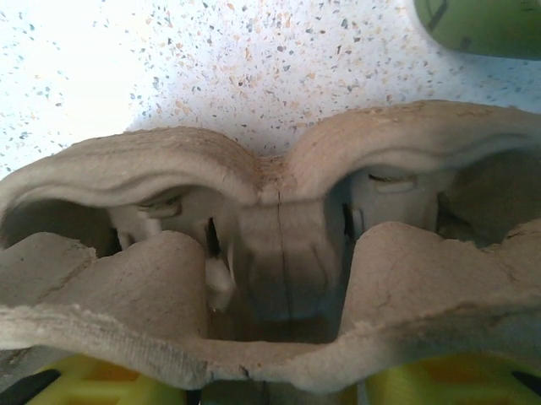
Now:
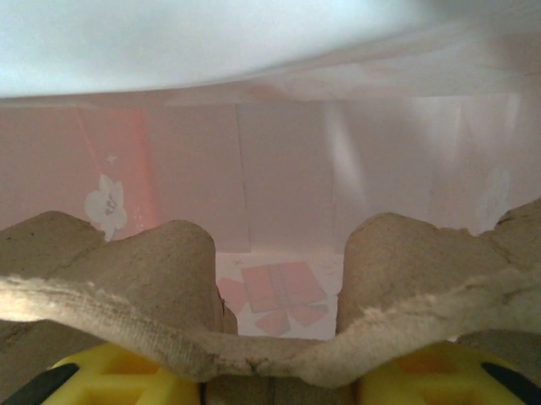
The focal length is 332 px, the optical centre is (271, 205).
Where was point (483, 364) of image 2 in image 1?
on the gripper
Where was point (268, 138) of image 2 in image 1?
out of view
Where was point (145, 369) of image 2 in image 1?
on the gripper
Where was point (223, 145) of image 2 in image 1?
out of view
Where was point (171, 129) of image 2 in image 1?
out of view
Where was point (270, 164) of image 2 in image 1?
out of view
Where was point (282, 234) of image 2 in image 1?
out of view
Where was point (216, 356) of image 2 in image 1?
on the gripper
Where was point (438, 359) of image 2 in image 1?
on the gripper
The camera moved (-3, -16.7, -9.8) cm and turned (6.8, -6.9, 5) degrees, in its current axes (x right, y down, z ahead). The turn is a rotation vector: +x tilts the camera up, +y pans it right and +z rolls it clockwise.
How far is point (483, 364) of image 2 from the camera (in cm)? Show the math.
In image 1: it moves with the camera, so can't triangulate
Depth ≈ 6.1 cm
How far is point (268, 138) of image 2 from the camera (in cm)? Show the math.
In image 1: out of view, so can't triangulate
Depth ≈ 16.7 cm
